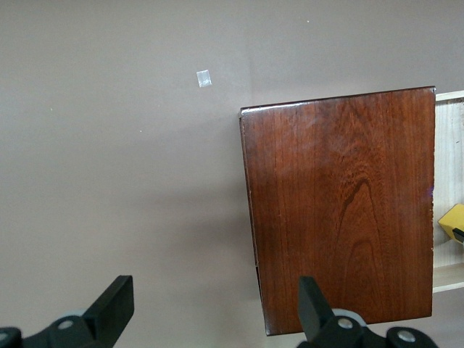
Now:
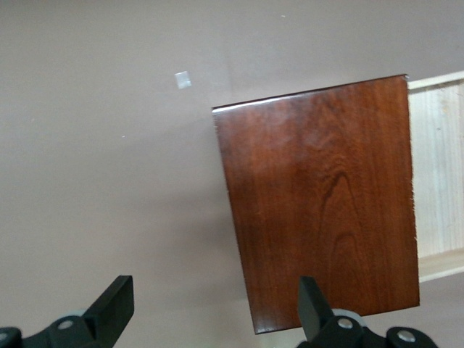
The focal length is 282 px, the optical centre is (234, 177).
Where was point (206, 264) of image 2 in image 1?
[214, 263]
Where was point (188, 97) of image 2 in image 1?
[209, 96]
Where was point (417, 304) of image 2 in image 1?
[430, 315]
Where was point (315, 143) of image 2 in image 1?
[339, 149]
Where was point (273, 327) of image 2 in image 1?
[285, 329]
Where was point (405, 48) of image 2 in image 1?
[426, 61]
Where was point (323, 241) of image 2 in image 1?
[341, 246]
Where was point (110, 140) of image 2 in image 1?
[128, 134]
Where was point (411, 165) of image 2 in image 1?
[433, 176]
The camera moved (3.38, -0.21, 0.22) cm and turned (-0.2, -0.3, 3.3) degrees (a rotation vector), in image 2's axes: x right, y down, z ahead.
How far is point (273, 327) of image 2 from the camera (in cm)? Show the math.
Match in image 1: (285, 329)
Lens distortion: small
Corrected for the turn = (285, 329) rotated by (0.2, 0.3, -3.3) degrees = (295, 325)
Shift in x = 295 − 273 = 22 px
Pixels from centre = 295 − 234 = 61 px
Depth = (focal length × move right − pixels from centre × move ahead) ÷ shift = (282 × 3.38 − 61 × 0.22) ÷ 22 = (953.16 − 13.42) ÷ 22 = 939.74 ÷ 22 = 42.7 cm
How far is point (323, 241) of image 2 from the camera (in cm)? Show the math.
Match in image 1: (341, 246)
Lens distortion: small
Corrected for the turn = (341, 246) rotated by (0.2, 0.3, -3.3) degrees = (346, 239)
Shift in x = 346 − 323 = 23 px
Pixels from centre = 346 − 234 = 112 px
Depth = (focal length × move right − pixels from centre × move ahead) ÷ shift = (282 × 3.38 − 112 × 0.22) ÷ 23 = (953.16 − 24.64) ÷ 23 = 928.52 ÷ 23 = 40.4 cm
